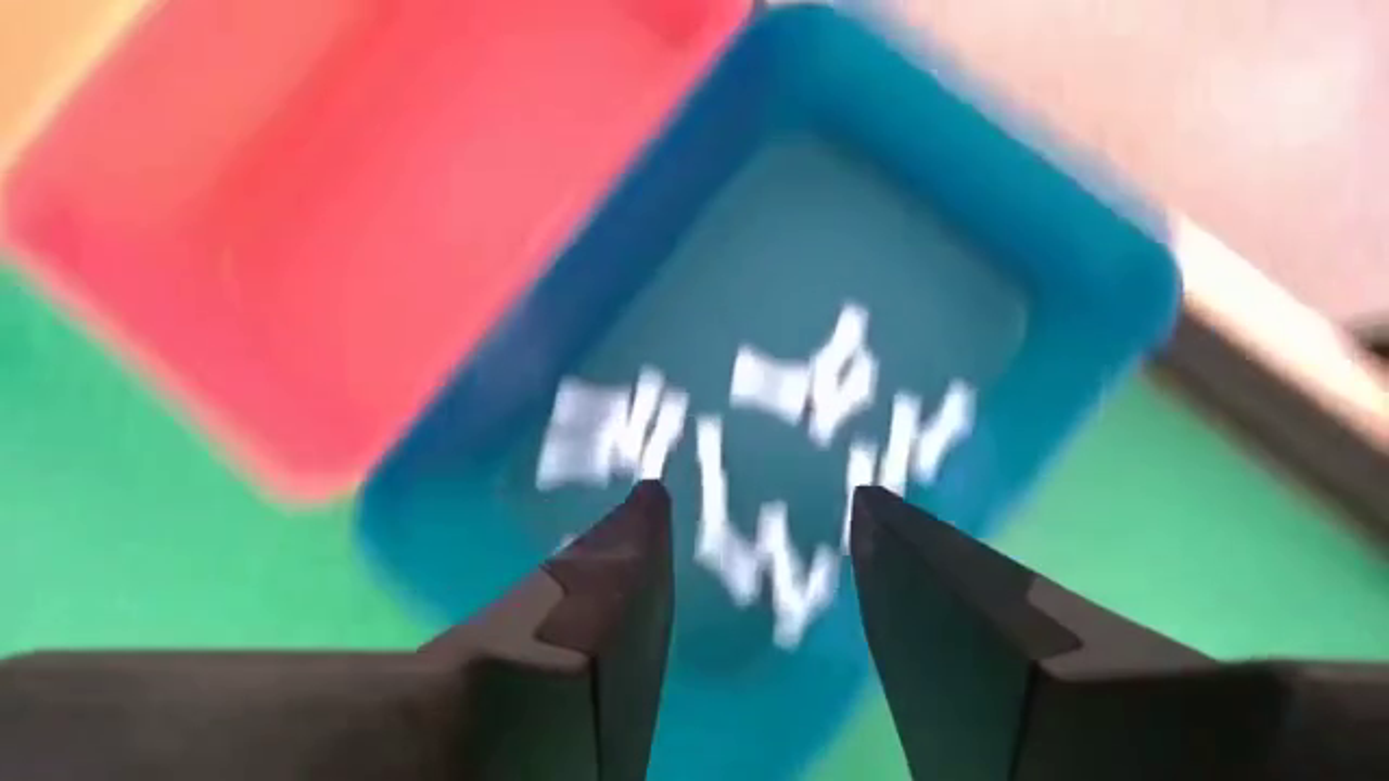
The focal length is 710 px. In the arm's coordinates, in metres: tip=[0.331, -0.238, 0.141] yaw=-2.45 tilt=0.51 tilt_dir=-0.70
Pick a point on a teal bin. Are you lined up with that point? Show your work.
Teal bin: at (1086, 270)
Going straight down, the gripper lands at: (766, 502)
Offset right in the image ≈ 0.086 m
Offset up in the image ≈ 0.063 m
Image right, in the arm's axes = (cos(yaw), sin(yaw)) = (cos(-2.45), sin(-2.45)) = (-0.770, -0.638)
Image up, in the arm's axes = (-sin(yaw), cos(yaw)) = (0.638, -0.770)
Move = offset right × image right + offset up × image up = 0.086 × (-0.770, -0.638) + 0.063 × (0.638, -0.770) = (-0.026, -0.103) m
Target = tip + move = (0.331, -0.238) + (-0.026, -0.103) = (0.305, -0.341) m
Distance to move = √((-0.026)² + (-0.103)²) = 0.106 m
Lined up (within 0.02 m)? 0.106 ≥ 0.02, so no
